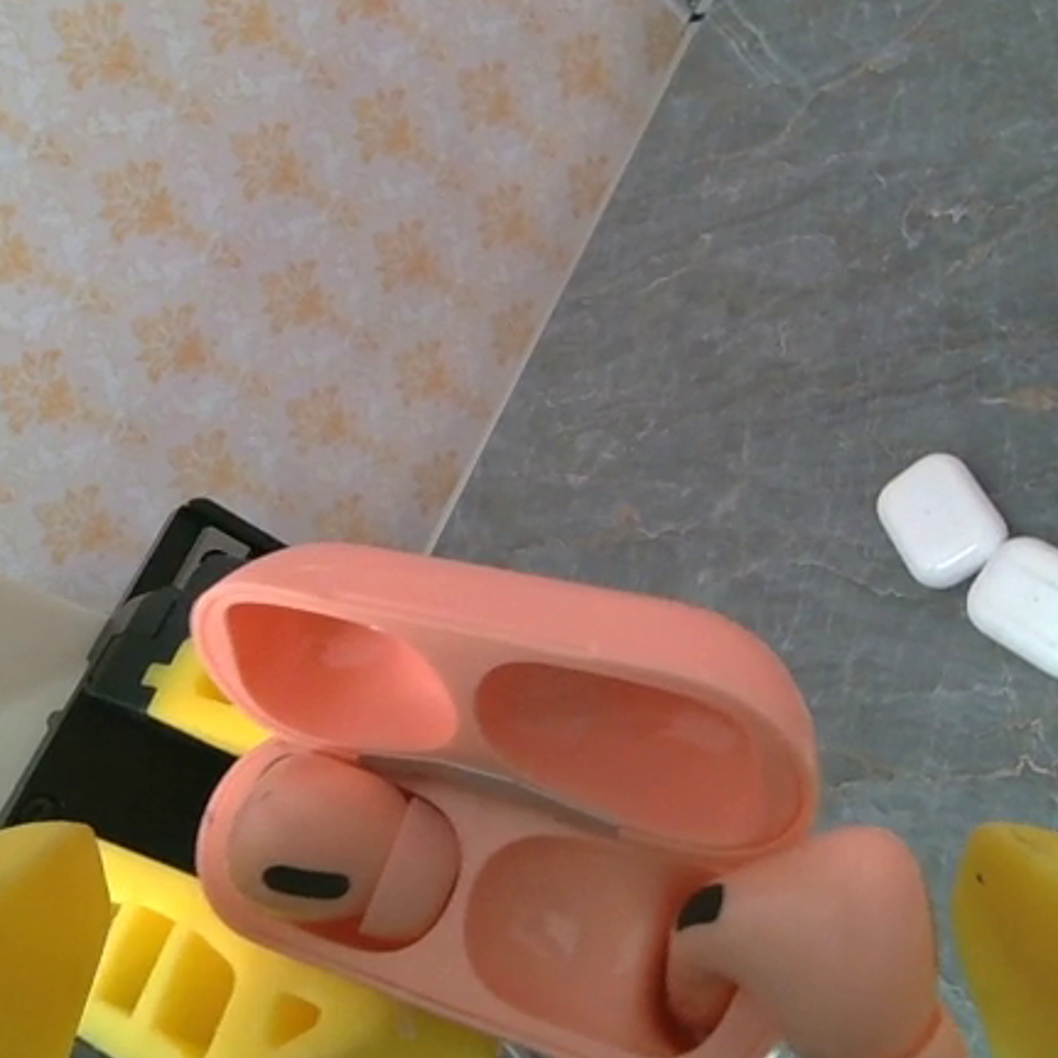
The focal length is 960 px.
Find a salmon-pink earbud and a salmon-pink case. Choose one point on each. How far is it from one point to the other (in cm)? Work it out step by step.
Salmon-pink earbud: pixel (332, 845), depth ≈ 8.2 cm
Salmon-pink case: pixel (610, 745), depth ≈ 7.8 cm
Offset in the image plane ≈ 2.5 cm
Depth offset = 8.2 - 7.8 = 0.4 cm
Distance = √(offset in the image plane² + depth offset²) = √(2.5² + 0.4²) = 2.5 cm
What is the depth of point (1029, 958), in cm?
8.1
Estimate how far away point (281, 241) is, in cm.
69.2
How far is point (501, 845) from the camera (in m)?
0.084
